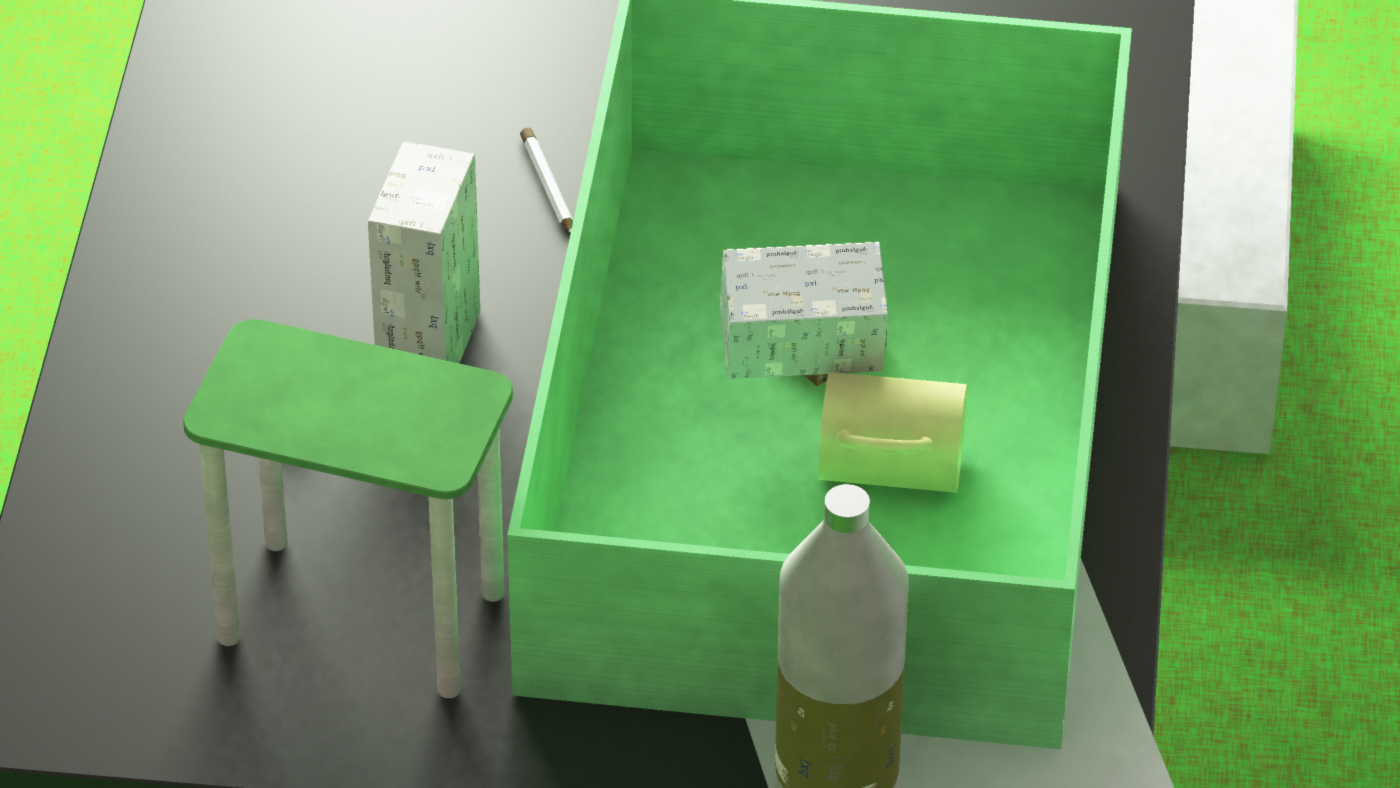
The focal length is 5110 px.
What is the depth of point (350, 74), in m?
4.199
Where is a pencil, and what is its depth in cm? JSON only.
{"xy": [547, 178], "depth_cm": 409.6}
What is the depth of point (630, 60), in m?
4.055
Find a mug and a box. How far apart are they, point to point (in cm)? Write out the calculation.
Mug: pixel (892, 432), depth ~ 380.9 cm
Box: pixel (803, 310), depth ~ 379.8 cm
Difference across the image ~ 11.2 cm
Depth difference = 380.9 - 379.8 = 1.1 cm
Straight-line distance = sqrt(difference across the image**2 + depth difference**2) = sqrt(11.2**2 + 1.1**2) = 11.3 cm
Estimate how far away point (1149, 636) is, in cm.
376.4
